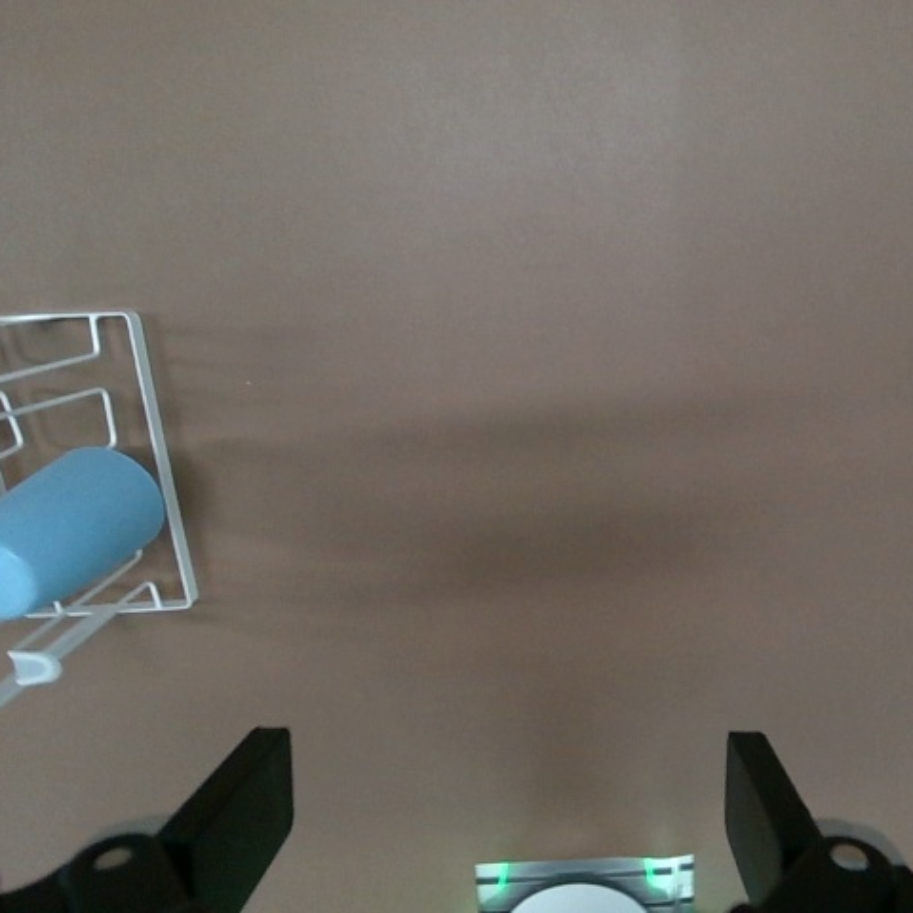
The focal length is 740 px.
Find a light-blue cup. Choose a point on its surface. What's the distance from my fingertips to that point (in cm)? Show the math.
Where the fingertips would meet: at (513, 743), depth ≈ 16.4 cm
Light-blue cup: at (86, 512), depth ≈ 44.8 cm
Forward = object depth - fingertip depth = 44.8 - 16.4 = 28.4 cm
Right of the fingertips ≈ -27.9 cm
Down from the fingertips ≈ -3.3 cm
Distance = √(forward² + right² + down²) = √(28.4² + (-27.9)² + (-3.3)²) = 39.9 cm
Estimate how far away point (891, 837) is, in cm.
66.7
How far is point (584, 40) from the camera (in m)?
0.47
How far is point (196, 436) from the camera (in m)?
0.55
